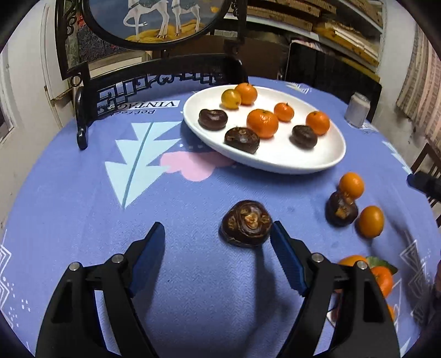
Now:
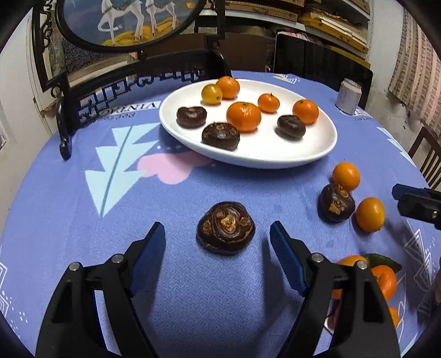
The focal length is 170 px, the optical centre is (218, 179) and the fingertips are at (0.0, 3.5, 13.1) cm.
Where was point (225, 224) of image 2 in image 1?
[249, 221]
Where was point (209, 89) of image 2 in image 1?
[229, 94]
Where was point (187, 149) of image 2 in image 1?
[209, 149]
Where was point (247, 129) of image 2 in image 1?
[265, 136]
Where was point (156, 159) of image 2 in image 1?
[179, 156]
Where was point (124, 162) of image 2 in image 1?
[146, 156]
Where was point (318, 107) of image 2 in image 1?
[329, 120]
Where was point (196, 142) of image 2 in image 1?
[220, 143]
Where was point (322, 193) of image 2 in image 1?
[329, 199]
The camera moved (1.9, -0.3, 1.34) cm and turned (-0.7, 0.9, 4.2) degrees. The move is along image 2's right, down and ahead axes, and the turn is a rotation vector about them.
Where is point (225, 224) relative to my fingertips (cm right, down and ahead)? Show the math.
Same point in image 1: (249, 221)
Lens distortion: small
With the camera's turn undone = (249, 221) rotated by (0.7, -0.9, -4.2) degrees = (249, 216)
Disparity in x = 249 - 225 = 24 px
Pixels from centre = 249 - 218 = 31 px
Depth = (focal length * move right - pixels from centre * move ahead) / disparity = (170 * 1.9 - 31 * 1.34) / 24 = (323 - 41.54) / 24 = 281.46 / 24 = 11.7 cm
Right of the camera = (x - centre x) * depth / focal length = (225 - 218) * 11.7 / 170 = 0.5 cm
Down from the camera = (y - centre y) * depth / focal length = (224 - 179) * 11.7 / 170 = 3.1 cm
From the fingertips = (right, down, depth) - fingertips = (0.5, 3.1, 11.7) - (0.0, 3.5, 13.1) = (0.5, -0.4, -1.4) cm
Is that point where the fingertips would close? yes
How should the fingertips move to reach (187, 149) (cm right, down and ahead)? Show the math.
Same point in image 1: (209, 149)
Lens distortion: small
With the camera's turn undone = (209, 149) rotated by (0.7, -0.9, -4.2) degrees = (204, 148)
Disparity in x = 204 - 187 = 17 px
Pixels from centre = 204 - 218 = -14 px
Depth = (focal length * move right - pixels from centre * move ahead) / disparity = (170 * 1.9 - (-14) * 1.34) / 17 = (323 - (-18.76)) / 17 = 341.76 / 17 = 20.1 cm
Right of the camera ~ -3.8 cm
Down from the camera ~ -3.7 cm
From the fingertips = (right, down, depth) - fingertips = (-3.8, -3.7, 20.1) - (0.0, 3.5, 13.1) = (-3.8, -7.2, 7.0) cm
Is that point where the fingertips would close? no
